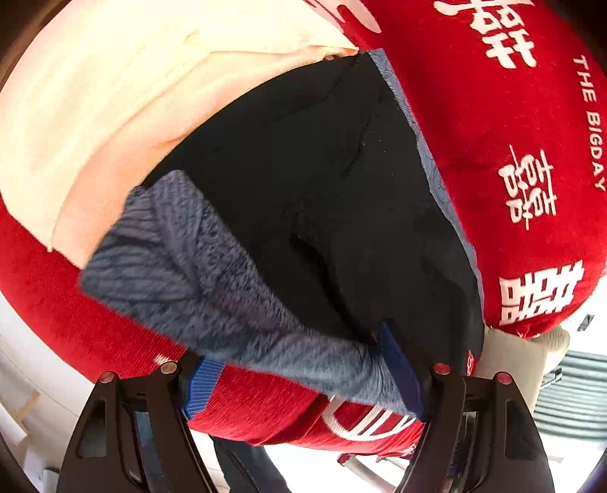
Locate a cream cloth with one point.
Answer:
[114,114]

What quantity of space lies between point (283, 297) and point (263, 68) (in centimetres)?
14.8

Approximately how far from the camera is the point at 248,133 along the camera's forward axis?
0.389 ft

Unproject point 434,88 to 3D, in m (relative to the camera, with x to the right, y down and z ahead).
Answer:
(0.222, -0.290, 0.270)

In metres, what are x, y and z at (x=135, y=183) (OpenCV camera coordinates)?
(-0.082, -0.036, 0.087)

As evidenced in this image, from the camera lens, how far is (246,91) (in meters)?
0.112

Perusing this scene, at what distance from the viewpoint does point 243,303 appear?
0.104 metres

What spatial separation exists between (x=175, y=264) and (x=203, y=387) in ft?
0.171

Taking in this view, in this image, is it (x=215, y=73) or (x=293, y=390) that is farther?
(x=293, y=390)

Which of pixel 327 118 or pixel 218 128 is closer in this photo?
pixel 218 128

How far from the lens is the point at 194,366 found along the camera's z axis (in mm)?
73

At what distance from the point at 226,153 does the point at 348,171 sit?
0.097 meters

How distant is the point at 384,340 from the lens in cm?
10.3

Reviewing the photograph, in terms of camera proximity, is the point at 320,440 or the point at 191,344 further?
the point at 320,440

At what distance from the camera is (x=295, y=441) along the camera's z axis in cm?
18.4

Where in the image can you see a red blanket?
(494,152)

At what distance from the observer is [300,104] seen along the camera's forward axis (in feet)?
0.444

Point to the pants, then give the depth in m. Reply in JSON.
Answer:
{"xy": [303, 182], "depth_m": 0.143}

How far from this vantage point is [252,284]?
0.366ft
